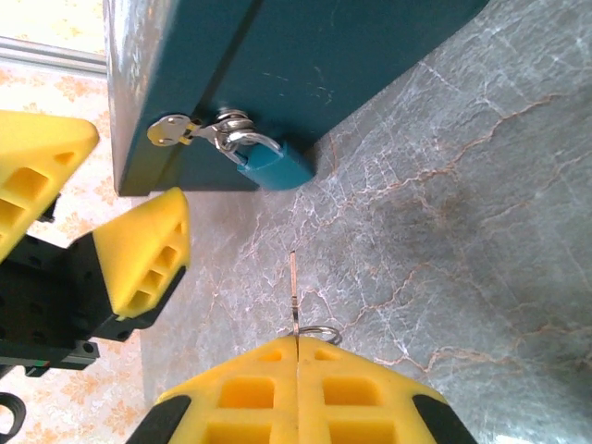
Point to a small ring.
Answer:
(318, 329)

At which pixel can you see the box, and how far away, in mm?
(304,55), 102 mm

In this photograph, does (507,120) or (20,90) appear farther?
(20,90)

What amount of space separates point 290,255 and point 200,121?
0.255 feet

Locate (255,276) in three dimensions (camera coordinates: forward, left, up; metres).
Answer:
(0.219, 0.027, -0.035)

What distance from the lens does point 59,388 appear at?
0.607 metres

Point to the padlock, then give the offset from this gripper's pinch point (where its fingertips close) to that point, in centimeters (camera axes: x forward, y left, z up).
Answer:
(275,168), offset (5.5, 1.0, 5.6)

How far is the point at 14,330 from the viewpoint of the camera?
141 mm

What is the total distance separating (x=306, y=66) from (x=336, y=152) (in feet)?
0.158

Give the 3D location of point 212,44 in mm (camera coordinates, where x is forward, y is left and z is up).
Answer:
(89, 22, 43)

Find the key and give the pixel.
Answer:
(293, 297)

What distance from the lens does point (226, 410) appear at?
2.37 inches

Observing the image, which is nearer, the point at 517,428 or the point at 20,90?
the point at 517,428

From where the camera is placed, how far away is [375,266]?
0.433 feet

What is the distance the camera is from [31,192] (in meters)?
0.122

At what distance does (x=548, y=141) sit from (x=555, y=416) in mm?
64

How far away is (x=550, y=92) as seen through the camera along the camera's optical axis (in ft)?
0.268

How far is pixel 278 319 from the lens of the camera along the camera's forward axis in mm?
196

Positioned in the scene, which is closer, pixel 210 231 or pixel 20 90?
pixel 210 231

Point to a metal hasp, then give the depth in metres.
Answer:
(170, 129), 0.122 metres

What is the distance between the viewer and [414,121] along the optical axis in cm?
11.5

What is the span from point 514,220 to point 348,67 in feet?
0.211
